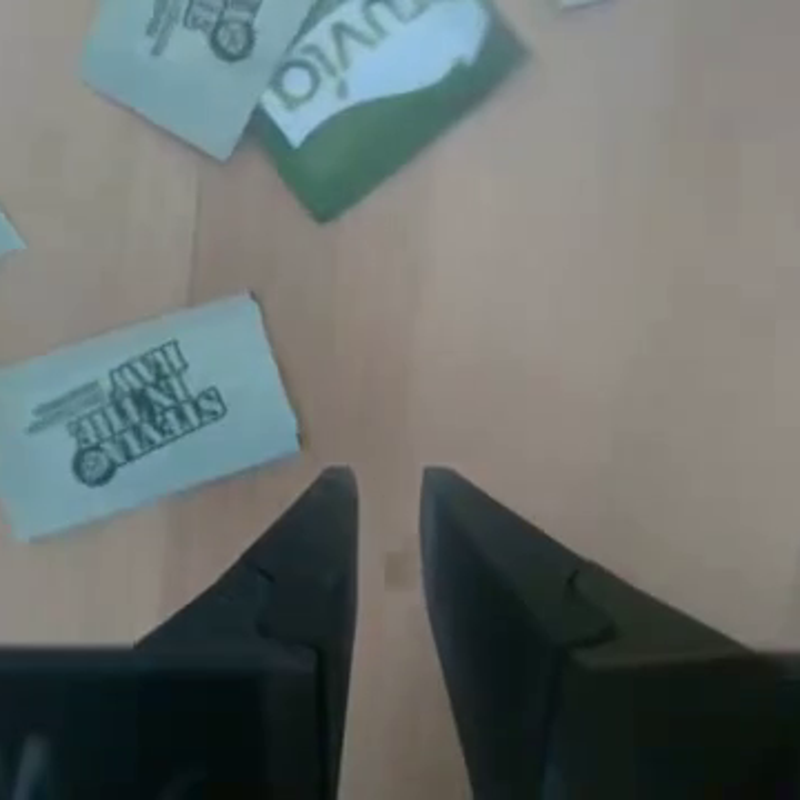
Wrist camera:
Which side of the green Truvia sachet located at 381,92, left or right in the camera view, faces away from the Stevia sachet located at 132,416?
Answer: Right.
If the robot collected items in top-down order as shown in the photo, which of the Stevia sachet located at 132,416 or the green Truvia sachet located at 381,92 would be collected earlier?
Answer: The green Truvia sachet.
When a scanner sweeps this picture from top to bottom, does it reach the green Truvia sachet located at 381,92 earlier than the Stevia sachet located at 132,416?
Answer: Yes.
